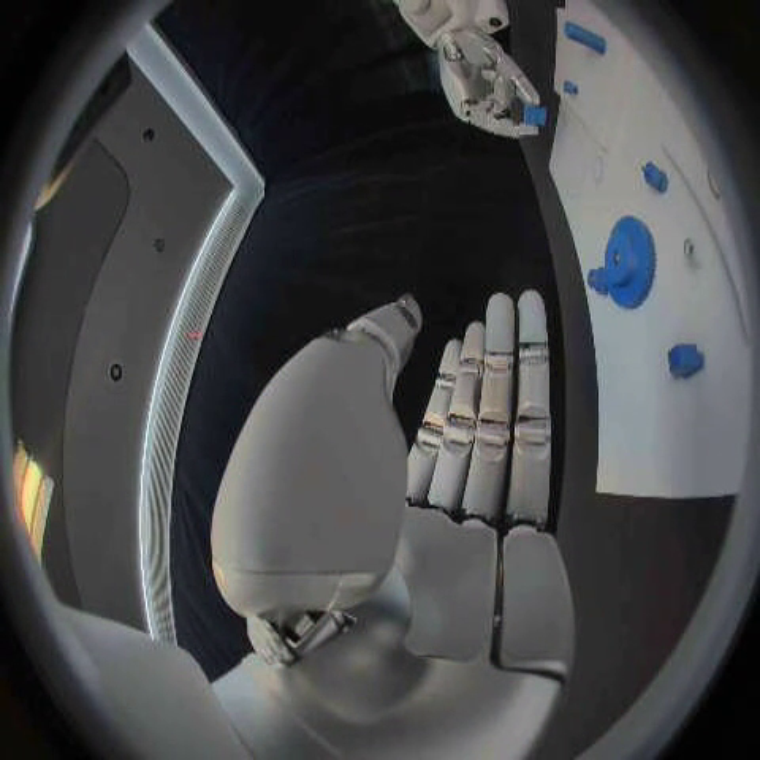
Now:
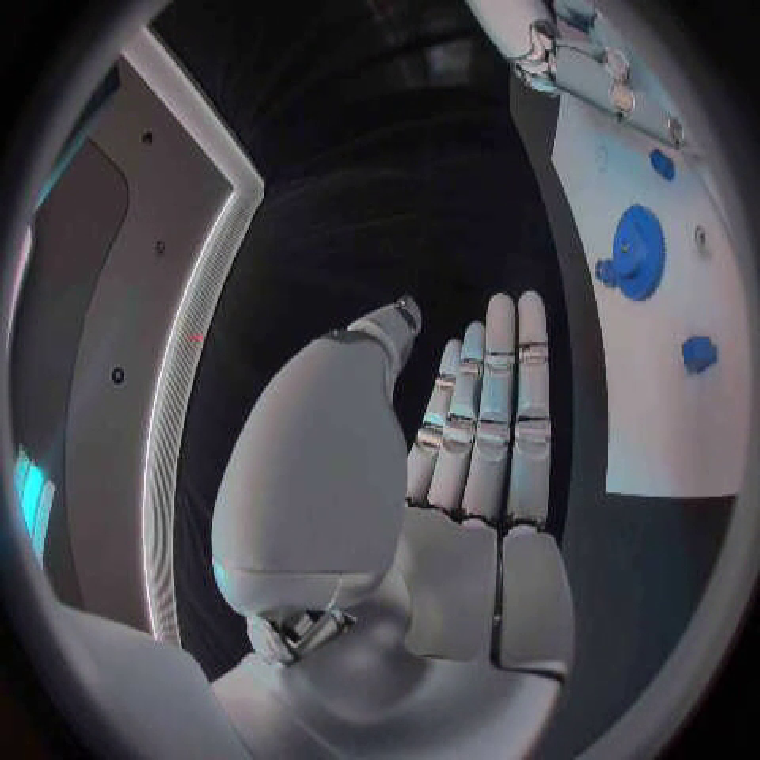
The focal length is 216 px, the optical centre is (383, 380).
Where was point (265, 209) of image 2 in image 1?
[265, 209]
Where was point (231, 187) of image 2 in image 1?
[232, 186]
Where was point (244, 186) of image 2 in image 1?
[244, 185]
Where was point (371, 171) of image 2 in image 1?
[371, 174]
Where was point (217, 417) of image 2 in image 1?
[216, 415]
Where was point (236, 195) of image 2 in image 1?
[236, 194]
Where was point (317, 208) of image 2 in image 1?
[317, 209]
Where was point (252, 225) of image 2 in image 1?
[252, 224]
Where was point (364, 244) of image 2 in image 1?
[364, 246]
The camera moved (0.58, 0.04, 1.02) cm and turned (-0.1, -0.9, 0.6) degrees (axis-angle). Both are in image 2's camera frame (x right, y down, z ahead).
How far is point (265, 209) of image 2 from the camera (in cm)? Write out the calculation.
Match in image 1: (265, 209)
Lens distortion: too large to triangulate
Estimated depth ≈ 112.6 cm
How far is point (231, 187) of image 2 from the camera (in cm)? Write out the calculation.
Match in image 1: (232, 186)
Lens distortion: too large to triangulate
Estimated depth ≈ 105.7 cm
